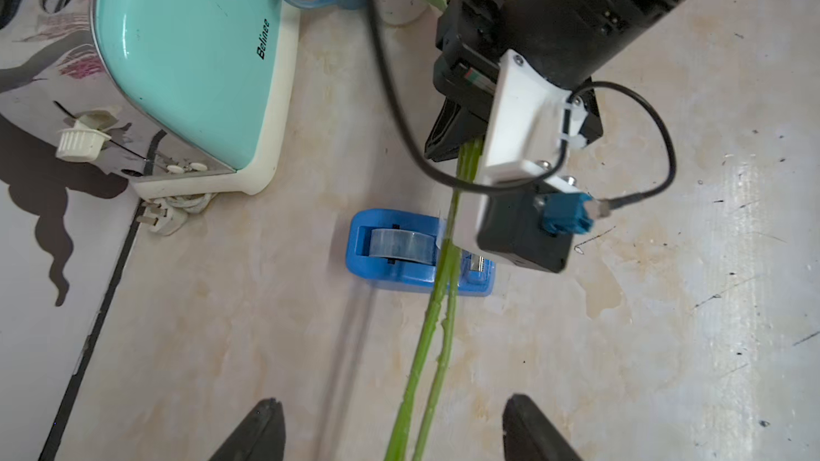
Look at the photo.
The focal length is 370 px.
Suppose you drive the end effector forward by 80 mm. Would you still come up short of the tape at (x=387, y=248)?
=> Yes.
